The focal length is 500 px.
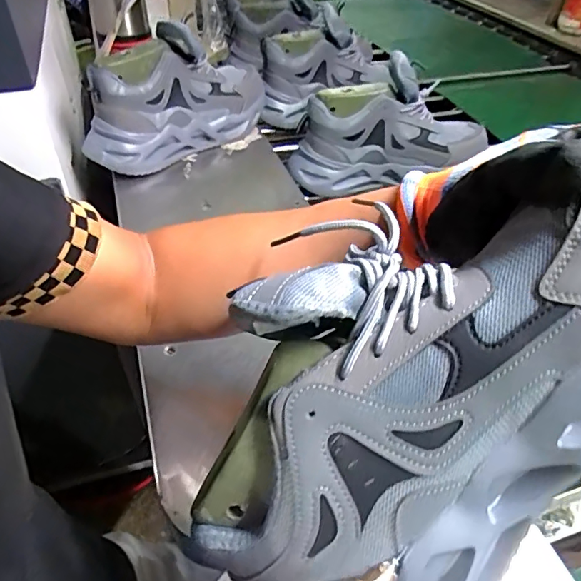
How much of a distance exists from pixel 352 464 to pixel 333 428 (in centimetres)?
1.8

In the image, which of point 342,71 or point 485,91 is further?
point 485,91

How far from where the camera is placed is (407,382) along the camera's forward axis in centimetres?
22.2

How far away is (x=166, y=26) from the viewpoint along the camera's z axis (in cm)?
68.8

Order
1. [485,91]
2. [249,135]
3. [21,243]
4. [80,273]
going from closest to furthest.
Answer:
[21,243], [80,273], [249,135], [485,91]

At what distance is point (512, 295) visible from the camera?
8.40 inches

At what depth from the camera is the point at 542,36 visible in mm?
1229

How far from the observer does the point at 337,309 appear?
210 millimetres

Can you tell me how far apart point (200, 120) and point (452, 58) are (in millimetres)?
803

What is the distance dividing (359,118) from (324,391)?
547 mm

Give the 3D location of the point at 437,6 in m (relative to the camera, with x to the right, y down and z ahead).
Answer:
(0.467, -0.905, 1.605)

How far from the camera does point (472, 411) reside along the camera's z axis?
21.4 centimetres

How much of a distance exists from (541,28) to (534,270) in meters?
1.33

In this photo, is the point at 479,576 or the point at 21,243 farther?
the point at 21,243

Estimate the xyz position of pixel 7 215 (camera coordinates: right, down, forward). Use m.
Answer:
(-0.149, -0.040, 0.265)

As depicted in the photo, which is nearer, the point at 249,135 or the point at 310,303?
the point at 310,303

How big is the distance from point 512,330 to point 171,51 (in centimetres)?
67.1

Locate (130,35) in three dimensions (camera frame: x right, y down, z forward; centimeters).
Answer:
(-34.5, -55.0, 108.7)

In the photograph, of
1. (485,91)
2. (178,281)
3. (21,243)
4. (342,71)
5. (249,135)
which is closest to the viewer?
(21,243)

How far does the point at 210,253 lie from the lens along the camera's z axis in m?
0.37

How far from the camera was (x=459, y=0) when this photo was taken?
5.087 feet

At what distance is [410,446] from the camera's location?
22.0cm

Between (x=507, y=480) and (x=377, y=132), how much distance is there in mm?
565
